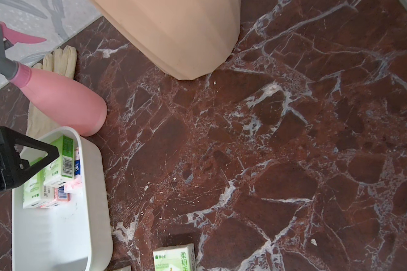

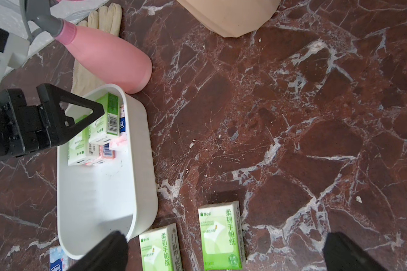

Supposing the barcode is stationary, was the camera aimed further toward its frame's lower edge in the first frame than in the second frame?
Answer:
no
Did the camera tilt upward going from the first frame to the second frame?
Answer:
no
